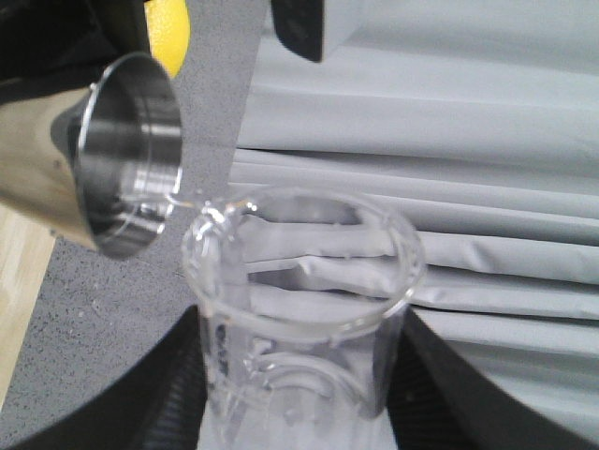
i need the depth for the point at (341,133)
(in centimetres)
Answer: 65.6
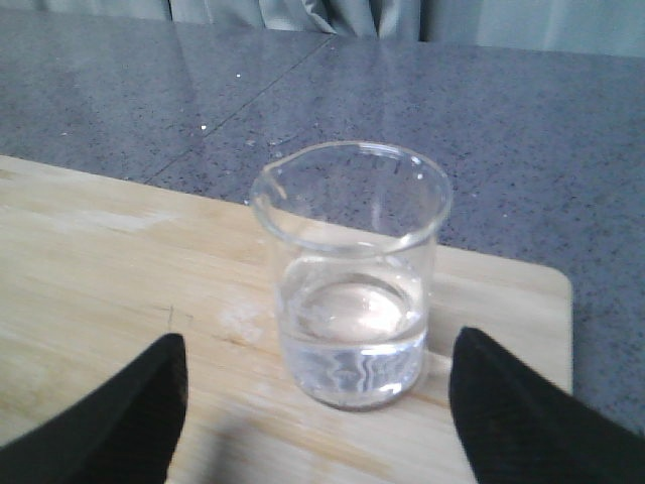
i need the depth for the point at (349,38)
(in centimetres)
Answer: 49.1
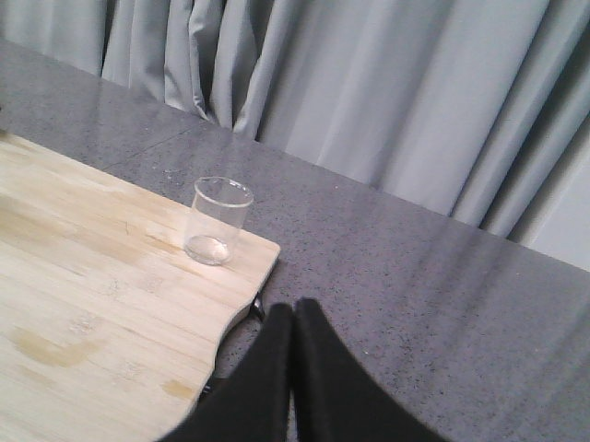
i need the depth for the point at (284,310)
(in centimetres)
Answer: 10.6
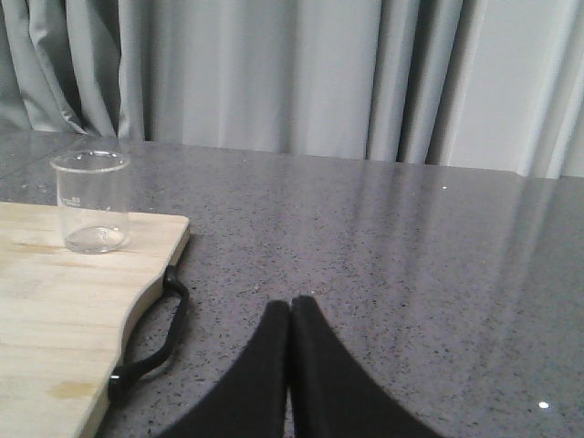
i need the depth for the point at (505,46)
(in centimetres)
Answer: 64.7
